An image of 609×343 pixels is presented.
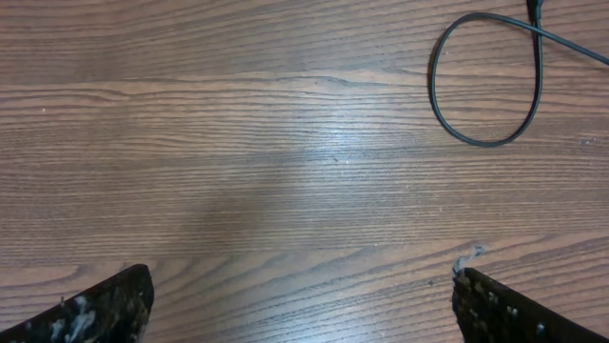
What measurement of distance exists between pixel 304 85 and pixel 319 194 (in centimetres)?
10.1

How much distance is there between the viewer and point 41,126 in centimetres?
27.2

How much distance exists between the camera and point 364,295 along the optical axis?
0.934 ft

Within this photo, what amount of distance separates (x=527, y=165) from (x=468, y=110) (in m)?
0.077

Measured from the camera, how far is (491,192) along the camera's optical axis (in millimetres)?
290

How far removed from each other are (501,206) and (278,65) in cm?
24.7

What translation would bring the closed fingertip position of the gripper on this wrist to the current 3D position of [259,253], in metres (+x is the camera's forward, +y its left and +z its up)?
(0.185, 0.041, -0.040)

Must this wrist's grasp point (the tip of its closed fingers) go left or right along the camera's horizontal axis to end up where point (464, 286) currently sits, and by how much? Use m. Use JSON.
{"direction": "right", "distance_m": 0.048}

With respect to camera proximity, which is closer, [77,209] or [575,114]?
[77,209]

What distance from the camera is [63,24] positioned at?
0.272 m

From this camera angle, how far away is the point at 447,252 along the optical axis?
0.288m

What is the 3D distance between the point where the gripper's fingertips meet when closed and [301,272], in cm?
19.6

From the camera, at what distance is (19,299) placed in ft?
0.890

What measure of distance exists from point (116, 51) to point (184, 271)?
0.205 m

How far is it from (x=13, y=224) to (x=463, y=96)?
1.388 feet

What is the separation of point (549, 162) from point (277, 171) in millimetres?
259

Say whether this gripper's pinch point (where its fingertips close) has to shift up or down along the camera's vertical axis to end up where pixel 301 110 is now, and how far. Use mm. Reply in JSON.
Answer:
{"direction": "up", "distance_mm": 89}

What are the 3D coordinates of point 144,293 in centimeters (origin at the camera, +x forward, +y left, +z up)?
(9.0, 4.7, -3.6)

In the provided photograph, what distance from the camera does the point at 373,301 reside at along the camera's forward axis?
0.285m

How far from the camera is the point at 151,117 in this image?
0.905ft

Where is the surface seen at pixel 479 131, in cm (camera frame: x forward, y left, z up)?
(28.9, -16.3, 3.8)

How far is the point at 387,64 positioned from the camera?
11.23 inches

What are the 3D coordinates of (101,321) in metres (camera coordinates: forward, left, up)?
(0.071, 0.048, -0.035)
